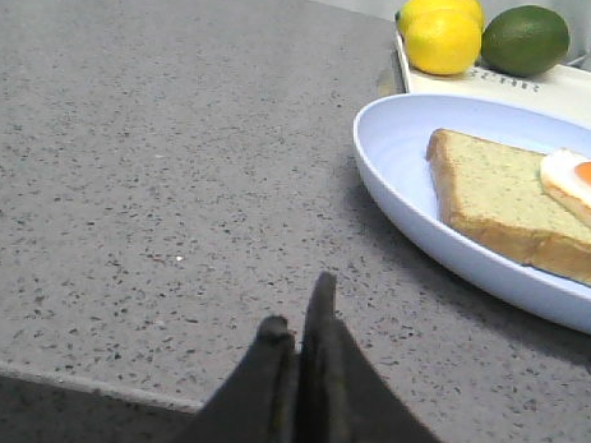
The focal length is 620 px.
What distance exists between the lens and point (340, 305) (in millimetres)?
239

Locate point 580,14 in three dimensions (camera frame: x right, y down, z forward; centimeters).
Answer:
(32.9, -23.9, 72.2)

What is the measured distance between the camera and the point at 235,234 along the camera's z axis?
0.266 meters

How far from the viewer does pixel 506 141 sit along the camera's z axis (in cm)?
40.8

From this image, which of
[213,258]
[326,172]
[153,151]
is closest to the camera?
[213,258]

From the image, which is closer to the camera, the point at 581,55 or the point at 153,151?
the point at 153,151

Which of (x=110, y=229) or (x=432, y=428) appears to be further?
(x=110, y=229)

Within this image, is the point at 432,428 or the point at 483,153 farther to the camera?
the point at 483,153

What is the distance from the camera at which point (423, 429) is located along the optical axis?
79 millimetres

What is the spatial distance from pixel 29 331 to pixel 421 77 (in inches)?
16.78

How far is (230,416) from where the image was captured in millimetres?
80

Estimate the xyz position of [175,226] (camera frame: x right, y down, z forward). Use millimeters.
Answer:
(-50, 2, 261)

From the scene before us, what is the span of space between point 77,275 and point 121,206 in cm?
5.1

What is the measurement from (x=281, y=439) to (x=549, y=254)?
0.750 ft

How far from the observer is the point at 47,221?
245 mm

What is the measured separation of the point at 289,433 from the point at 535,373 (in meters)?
0.166

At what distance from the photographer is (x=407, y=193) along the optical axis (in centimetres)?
33.1

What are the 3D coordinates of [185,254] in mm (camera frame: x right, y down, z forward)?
(-43, 13, 246)

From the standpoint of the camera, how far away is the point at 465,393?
8.30 inches

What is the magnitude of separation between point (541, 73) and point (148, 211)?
1.598ft

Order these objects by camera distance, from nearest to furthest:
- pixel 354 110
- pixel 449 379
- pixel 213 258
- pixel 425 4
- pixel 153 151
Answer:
pixel 449 379 < pixel 213 258 < pixel 153 151 < pixel 354 110 < pixel 425 4

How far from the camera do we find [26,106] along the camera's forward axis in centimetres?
32.8

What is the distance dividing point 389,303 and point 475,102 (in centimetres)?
21.0
